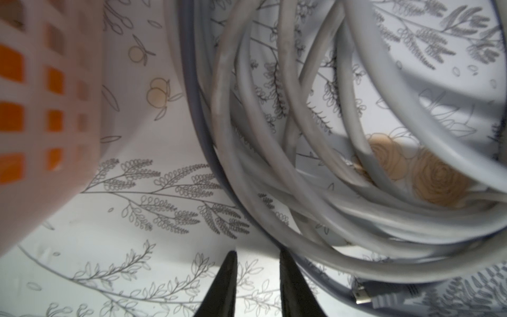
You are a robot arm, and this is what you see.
1. Is the gripper to the left of the white basket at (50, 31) in the image? True or false?
False
2. How far forward along the gripper's axis does the white basket sit relative to the gripper's fingertips?
5mm
